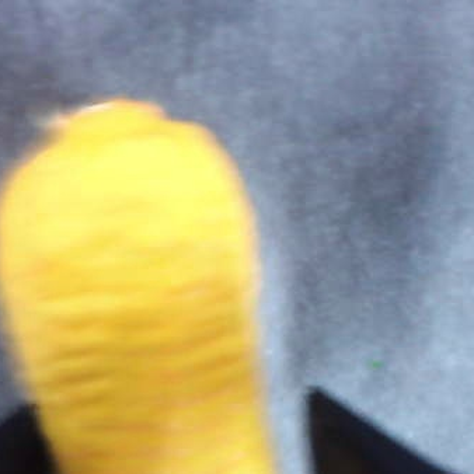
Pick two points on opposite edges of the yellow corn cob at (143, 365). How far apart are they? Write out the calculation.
True span ≈ 4.1 cm
Opposite edges: (25, 379), (256, 352)
Span in pixels = √((256 - 25)² + (379 - 352)²) = 233 px
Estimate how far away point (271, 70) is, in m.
0.130
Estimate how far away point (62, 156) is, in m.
0.102
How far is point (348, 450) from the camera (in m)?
0.106
